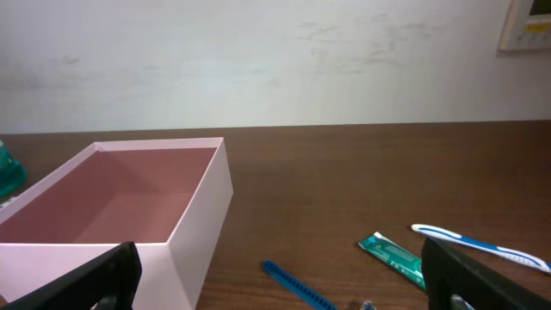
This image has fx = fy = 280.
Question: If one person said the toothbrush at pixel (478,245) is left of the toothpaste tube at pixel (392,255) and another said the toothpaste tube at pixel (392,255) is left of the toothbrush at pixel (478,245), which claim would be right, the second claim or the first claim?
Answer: The second claim

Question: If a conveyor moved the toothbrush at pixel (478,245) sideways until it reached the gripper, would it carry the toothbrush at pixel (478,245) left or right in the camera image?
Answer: Left

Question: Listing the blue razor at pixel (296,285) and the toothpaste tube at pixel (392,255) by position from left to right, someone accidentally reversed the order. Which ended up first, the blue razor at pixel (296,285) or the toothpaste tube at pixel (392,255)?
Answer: The toothpaste tube

